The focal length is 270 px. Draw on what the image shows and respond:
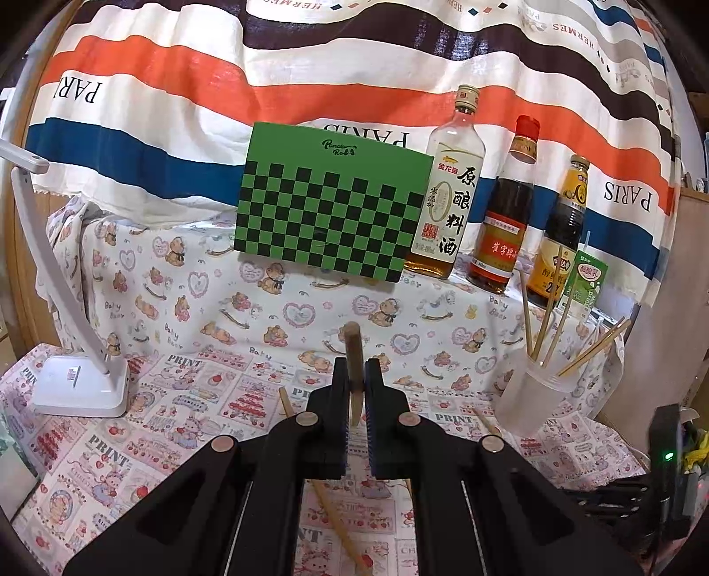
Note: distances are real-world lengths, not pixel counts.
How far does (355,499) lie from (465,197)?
0.327 m

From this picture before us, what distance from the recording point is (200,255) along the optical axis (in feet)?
0.909

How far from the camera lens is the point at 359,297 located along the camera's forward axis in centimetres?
29.7

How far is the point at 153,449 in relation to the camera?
159mm

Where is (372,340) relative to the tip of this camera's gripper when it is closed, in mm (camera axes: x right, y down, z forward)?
(23, 18, 191)

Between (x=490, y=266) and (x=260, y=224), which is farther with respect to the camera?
(x=490, y=266)

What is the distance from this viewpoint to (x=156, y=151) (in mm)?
236

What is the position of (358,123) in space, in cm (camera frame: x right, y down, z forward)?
(0.8, -24.0, 32.5)

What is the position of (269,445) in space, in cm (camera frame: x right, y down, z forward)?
(-2.2, 3.8, 6.0)

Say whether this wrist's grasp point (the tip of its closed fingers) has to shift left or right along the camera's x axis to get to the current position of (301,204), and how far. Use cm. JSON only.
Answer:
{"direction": "left", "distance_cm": 4.7}

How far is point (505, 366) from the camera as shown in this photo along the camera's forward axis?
1.140 ft

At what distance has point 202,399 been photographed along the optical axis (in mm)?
236

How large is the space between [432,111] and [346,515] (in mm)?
478

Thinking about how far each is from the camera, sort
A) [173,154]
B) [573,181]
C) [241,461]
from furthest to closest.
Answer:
[573,181] → [173,154] → [241,461]

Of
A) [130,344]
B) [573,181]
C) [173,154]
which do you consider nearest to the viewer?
[173,154]

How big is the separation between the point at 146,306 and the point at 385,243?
326 millimetres

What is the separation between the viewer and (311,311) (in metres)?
0.302

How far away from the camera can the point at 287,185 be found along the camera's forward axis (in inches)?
9.05

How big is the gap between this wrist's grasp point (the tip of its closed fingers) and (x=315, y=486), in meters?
0.137

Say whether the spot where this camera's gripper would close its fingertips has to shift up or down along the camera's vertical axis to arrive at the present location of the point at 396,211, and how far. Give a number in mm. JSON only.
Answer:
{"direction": "up", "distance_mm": 113}

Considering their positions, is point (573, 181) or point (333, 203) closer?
point (333, 203)

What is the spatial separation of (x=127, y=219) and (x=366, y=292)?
1.045ft

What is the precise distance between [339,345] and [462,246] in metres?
0.212

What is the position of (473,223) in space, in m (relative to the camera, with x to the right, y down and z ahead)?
(0.161, -0.097, 0.332)

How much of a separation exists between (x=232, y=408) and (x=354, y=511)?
15.4 cm

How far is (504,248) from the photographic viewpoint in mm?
307

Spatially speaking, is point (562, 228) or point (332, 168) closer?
point (332, 168)
